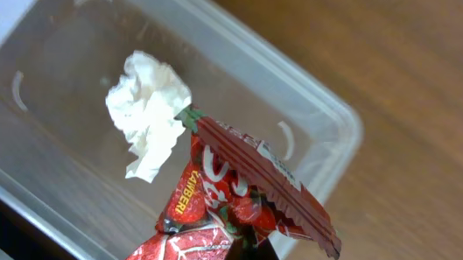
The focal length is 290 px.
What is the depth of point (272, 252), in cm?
7.7
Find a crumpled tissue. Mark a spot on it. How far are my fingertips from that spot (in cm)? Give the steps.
Where the fingertips would meet: at (251, 246), depth ≈ 9.5 cm
Crumpled tissue: at (150, 111), depth ≈ 25.5 cm
Ahead = object depth - fingertip depth = 25.5 - 9.5 = 16.0 cm
Right of the fingertips ≈ -9.3 cm
Down from the fingertips ≈ -6.5 cm
Distance = √(ahead² + right² + down²) = √(16.0² + (-9.3)² + (-6.5)²) = 19.6 cm
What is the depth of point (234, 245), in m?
0.08
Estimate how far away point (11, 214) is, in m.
0.28
